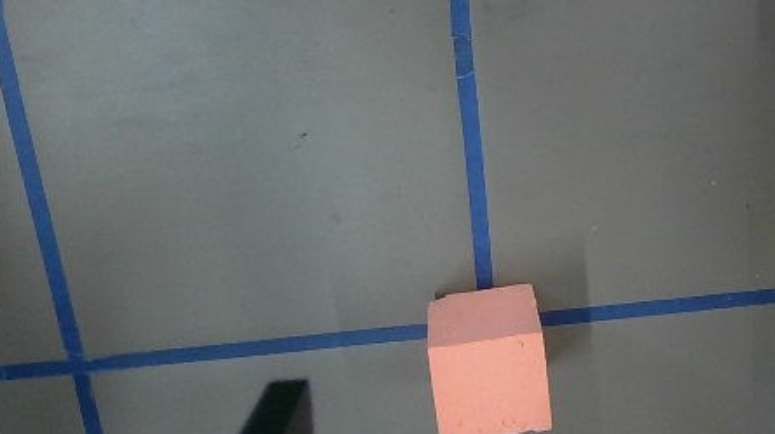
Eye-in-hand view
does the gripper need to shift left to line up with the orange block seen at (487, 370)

Yes

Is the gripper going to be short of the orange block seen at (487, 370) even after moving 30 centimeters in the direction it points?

No

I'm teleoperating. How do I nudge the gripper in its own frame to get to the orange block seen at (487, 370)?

Left: 1.6 centimeters, down: 11.4 centimeters, forward: 25.8 centimeters

